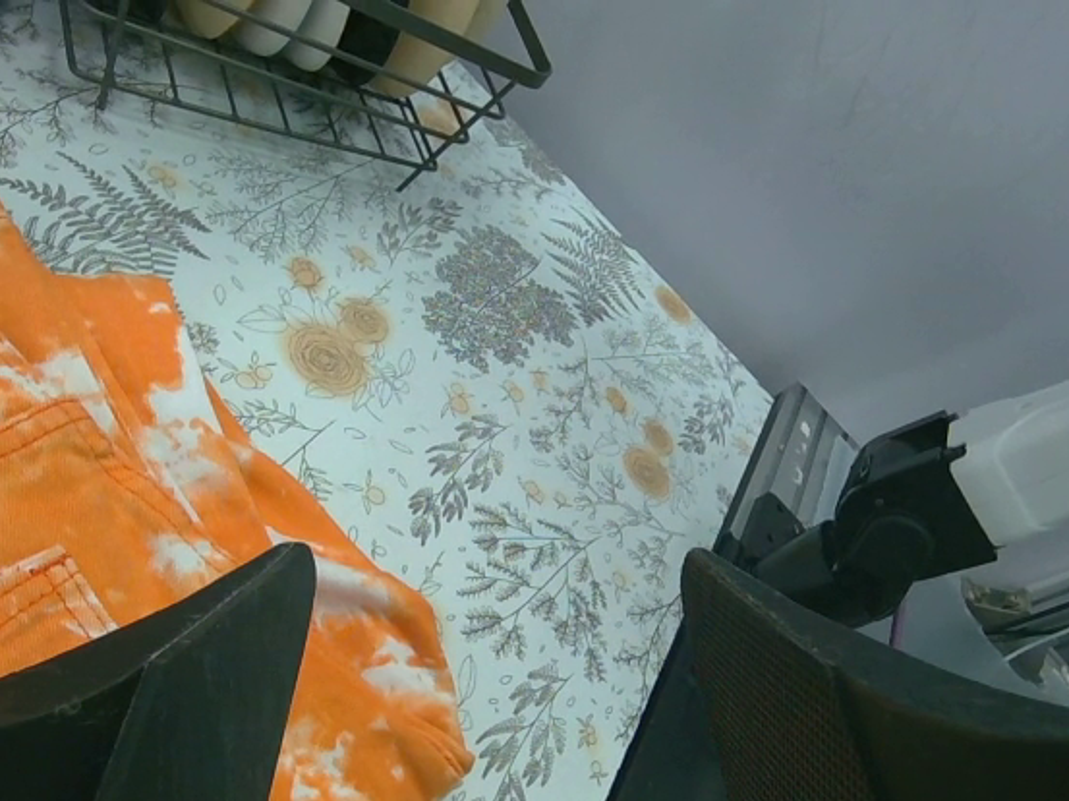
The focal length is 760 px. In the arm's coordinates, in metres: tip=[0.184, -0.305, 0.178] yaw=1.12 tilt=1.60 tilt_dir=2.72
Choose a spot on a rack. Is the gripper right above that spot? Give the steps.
Rack: pixel (155, 62)
Where the gripper would land: (217, 789)
Error right in the picture ≈ -0.137 m
Error up in the picture ≈ 0.355 m
Picture right, in the arm's axes = (cos(yaw), sin(yaw)) = (cos(1.12), sin(1.12)) = (0.436, 0.900)
Picture up, in the arm's axes = (-sin(yaw), cos(yaw)) = (-0.900, 0.436)
Move = error right × picture right + error up × picture up = -0.137 × (0.436, 0.900) + 0.355 × (-0.900, 0.436) = (-0.379, 0.031) m
Target = tip + move = (0.184, -0.305) + (-0.379, 0.031) = (-0.195, -0.274) m
Distance to move = √((-0.379)² + 0.031²) = 0.380 m
Lined up (within 0.02 m)? 0.380 ≥ 0.02, so no
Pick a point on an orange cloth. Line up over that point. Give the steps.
Orange cloth: pixel (82, 482)
Where the gripper would land: (217, 789)
Error right in the picture ≈ -0.075 m
Error up in the picture ≈ 0.067 m
Picture right, in the arm's axes = (cos(yaw), sin(yaw)) = (cos(1.12), sin(1.12)) = (0.436, 0.900)
Picture up, in the arm's axes = (-sin(yaw), cos(yaw)) = (-0.900, 0.436)
Move = error right × picture right + error up × picture up = -0.075 × (0.436, 0.900) + 0.067 × (-0.900, 0.436) = (-0.093, -0.038) m
Target = tip + move = (0.184, -0.305) + (-0.093, -0.038) = (0.091, -0.343) m
Distance to move = √((-0.093)² + (-0.038)²) = 0.100 m
Lined up to begin with (within 0.02 m)? 0.100 ≥ 0.02, so no
